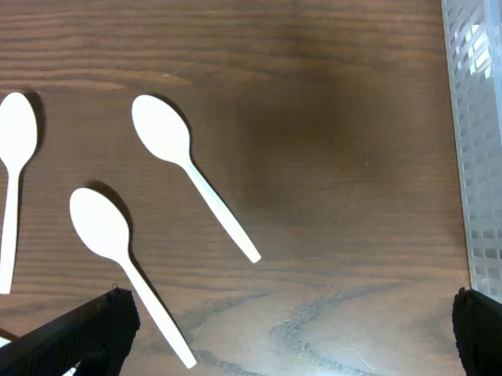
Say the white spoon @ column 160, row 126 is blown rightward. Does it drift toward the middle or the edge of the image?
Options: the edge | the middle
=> the middle
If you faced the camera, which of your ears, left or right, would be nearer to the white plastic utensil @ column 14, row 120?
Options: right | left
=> right
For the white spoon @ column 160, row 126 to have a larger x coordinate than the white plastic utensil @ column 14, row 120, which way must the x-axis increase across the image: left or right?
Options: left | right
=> right
